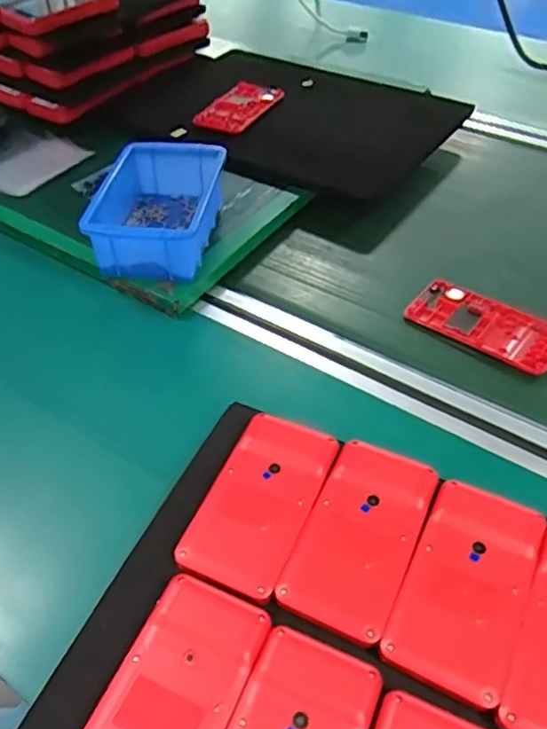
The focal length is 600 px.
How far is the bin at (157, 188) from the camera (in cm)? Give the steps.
Edge pixels: (80, 216), (218, 216)
Real size ≈ 12.3 cm
Apparent size = 218 - 80 = 138 px
Distance from the camera = focal length × real size / apparent size = 600 × 12.3 / 138 = 53.5 cm
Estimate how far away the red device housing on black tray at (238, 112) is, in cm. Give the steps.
Edge pixels: (192, 124), (284, 92)
Real size ≈ 11.2 cm
Apparent size = √((284 - 192)² + (124 - 92)²) = 97 px
Distance from the camera = focal length × real size / apparent size = 600 × 11.2 / 97 = 69.3 cm
